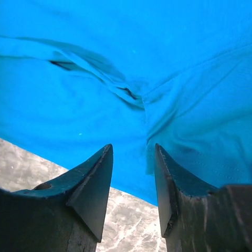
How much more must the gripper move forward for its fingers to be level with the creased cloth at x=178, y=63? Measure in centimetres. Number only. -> 7.1
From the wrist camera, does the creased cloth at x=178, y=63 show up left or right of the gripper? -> right
